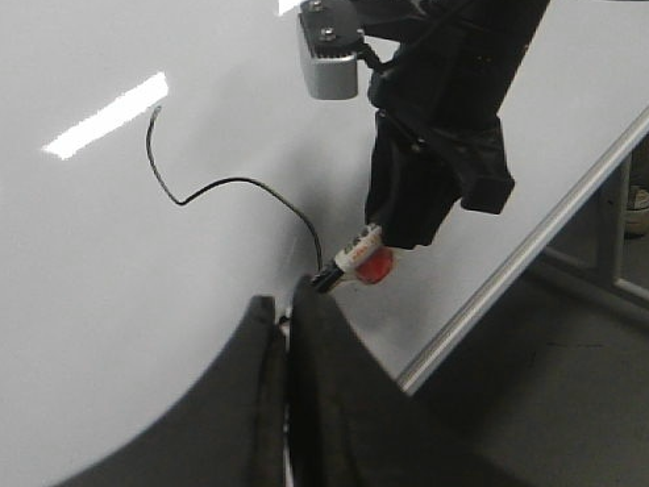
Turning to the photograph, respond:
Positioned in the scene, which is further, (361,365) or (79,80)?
(79,80)

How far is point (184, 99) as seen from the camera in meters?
0.400

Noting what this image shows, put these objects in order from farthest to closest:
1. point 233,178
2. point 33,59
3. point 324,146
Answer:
point 324,146 > point 233,178 > point 33,59

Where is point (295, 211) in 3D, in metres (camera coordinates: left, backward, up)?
(0.020, -0.434, 0.022)

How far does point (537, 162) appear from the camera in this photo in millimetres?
536

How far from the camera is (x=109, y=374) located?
14.86 inches

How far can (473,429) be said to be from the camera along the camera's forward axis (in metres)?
1.163

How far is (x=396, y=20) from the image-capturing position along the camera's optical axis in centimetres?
31.2

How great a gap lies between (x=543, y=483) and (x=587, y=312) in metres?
0.349

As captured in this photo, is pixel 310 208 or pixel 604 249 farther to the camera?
pixel 604 249

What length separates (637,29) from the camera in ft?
1.934

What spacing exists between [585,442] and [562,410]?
0.063 metres

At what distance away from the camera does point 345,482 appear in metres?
0.070

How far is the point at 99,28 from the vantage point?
37.4 centimetres

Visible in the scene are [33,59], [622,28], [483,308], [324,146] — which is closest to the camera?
[33,59]

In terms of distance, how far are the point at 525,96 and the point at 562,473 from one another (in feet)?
2.536

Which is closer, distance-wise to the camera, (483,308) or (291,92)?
(291,92)

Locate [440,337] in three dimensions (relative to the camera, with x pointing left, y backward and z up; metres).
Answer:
(-0.086, -0.492, -0.069)

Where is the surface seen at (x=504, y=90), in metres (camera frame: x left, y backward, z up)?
(-0.092, -0.331, 0.079)

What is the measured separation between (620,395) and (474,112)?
0.983 meters

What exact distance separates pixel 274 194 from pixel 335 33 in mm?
149

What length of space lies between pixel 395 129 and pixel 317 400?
28.1 centimetres

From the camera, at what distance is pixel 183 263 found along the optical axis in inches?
15.70
